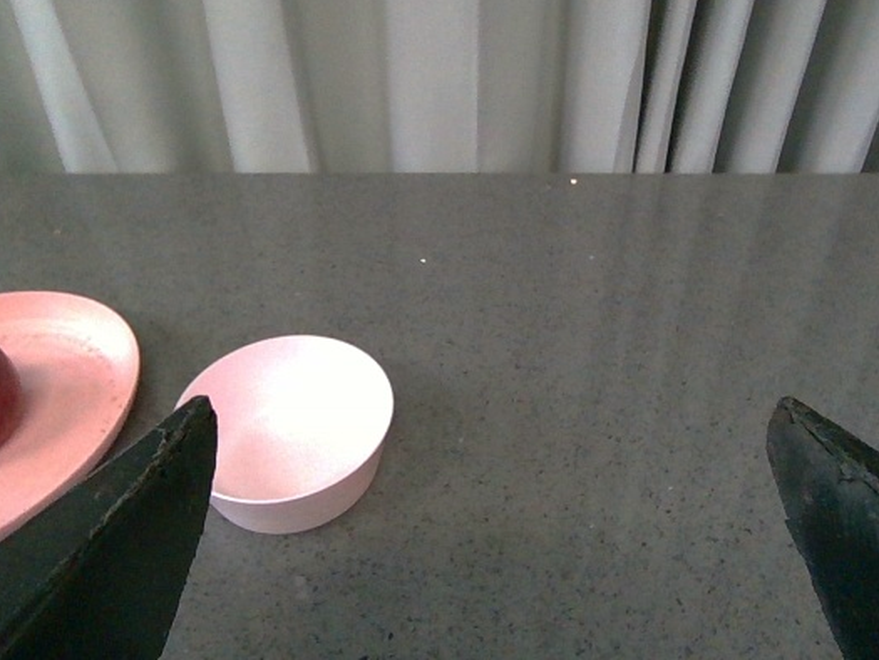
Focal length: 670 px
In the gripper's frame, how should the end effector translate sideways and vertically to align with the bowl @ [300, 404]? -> 94 mm left; 214 mm down.
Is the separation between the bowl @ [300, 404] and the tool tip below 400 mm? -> Yep.
